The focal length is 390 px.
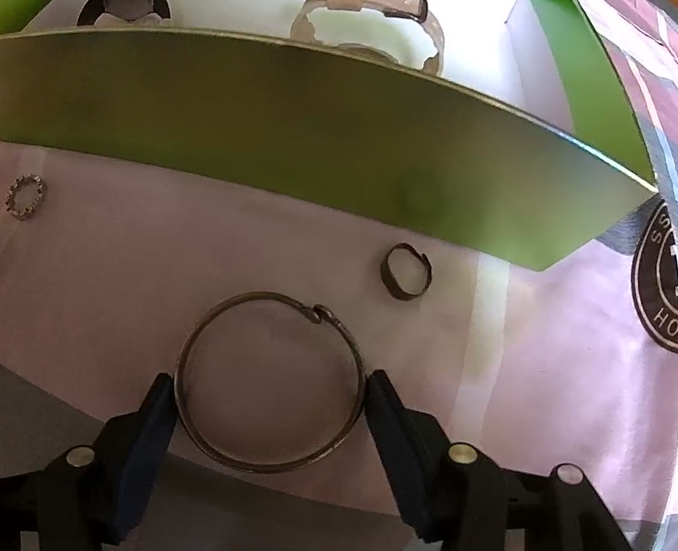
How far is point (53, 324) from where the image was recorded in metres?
0.115

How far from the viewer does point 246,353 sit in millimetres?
125

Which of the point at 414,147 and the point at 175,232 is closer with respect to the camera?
the point at 414,147

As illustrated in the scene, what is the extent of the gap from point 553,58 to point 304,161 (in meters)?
0.153

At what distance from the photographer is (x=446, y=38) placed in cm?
20.3

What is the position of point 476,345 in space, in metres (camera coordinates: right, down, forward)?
(0.053, 0.026, 0.140)

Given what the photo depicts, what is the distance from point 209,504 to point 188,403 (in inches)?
1.39

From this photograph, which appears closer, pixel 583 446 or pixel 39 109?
pixel 39 109

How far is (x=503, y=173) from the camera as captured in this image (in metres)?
0.106

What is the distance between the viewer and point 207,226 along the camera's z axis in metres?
0.138

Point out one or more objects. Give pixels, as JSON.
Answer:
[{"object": "thin metal bangle", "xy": [271, 381]}]

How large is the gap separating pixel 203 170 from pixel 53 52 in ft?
0.244

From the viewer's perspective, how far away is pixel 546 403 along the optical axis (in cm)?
13.6

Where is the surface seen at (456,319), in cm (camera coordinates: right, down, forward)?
(4.5, 1.6, 14.2)

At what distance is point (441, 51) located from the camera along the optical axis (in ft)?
0.435

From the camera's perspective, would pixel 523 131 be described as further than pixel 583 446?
No

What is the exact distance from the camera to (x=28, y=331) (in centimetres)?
11.2

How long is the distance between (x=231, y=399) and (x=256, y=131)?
0.284ft
